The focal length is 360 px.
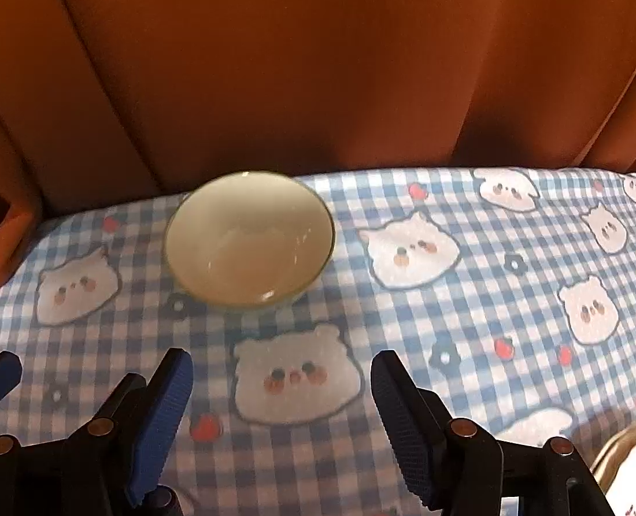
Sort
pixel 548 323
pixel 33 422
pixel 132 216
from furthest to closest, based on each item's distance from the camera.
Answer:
pixel 132 216
pixel 548 323
pixel 33 422

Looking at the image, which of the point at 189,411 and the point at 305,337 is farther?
the point at 305,337

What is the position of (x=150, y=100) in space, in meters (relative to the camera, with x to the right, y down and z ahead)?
(-0.140, -0.137, 0.260)

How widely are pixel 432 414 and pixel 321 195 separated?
31.5cm

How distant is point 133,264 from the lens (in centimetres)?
31.5

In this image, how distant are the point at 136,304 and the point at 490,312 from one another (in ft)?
1.08

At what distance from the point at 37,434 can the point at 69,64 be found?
0.31 metres

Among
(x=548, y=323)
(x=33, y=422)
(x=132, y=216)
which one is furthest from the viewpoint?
(x=132, y=216)

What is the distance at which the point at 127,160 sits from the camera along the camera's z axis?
0.30 m

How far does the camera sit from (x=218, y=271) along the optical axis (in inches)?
11.17

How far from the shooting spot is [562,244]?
1.209 ft

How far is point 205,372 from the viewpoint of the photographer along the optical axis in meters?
0.26

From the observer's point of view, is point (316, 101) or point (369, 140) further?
point (369, 140)

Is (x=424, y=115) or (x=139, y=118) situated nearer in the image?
(x=139, y=118)

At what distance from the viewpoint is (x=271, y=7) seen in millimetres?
216

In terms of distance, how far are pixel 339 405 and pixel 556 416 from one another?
21.0cm

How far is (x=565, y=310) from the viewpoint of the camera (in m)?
0.32

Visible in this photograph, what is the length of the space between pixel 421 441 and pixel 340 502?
19.3 cm

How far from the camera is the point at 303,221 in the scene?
28.6cm

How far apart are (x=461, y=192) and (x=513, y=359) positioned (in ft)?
0.67

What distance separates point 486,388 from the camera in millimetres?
269

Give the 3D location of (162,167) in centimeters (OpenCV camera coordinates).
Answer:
(-15.8, -9.4, 33.3)

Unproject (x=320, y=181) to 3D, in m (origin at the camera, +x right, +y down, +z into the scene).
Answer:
(0.003, -0.084, 0.384)
